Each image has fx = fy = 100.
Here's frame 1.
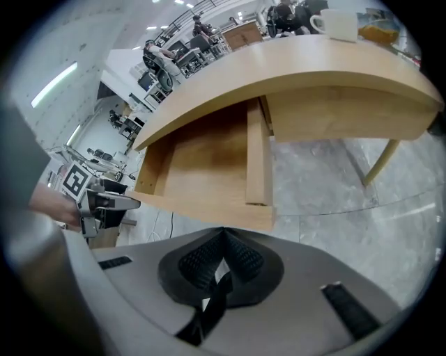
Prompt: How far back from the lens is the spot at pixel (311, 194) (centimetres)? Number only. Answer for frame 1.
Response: 38.3

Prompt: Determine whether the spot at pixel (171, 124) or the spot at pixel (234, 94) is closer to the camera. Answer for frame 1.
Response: spot at pixel (234, 94)

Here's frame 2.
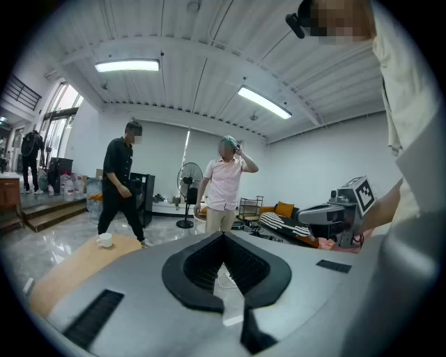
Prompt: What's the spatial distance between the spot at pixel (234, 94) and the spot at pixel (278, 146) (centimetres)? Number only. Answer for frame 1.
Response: 58.3

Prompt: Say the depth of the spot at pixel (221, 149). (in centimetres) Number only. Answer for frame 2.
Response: 115.4

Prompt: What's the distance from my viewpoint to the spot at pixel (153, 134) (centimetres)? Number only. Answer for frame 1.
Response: 18.3

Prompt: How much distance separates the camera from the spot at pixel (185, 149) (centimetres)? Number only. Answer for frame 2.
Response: 308.6

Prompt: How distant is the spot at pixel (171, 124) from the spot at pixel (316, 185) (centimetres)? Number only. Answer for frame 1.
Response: 58.9

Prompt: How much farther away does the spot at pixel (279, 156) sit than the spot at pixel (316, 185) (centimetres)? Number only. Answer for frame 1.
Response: 15.9

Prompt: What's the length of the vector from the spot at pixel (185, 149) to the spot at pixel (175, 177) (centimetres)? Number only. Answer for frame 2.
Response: 91.3

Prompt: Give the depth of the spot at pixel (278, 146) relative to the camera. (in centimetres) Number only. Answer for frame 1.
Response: 57.6

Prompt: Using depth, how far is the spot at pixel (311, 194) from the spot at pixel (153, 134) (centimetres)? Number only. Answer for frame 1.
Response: 60.8

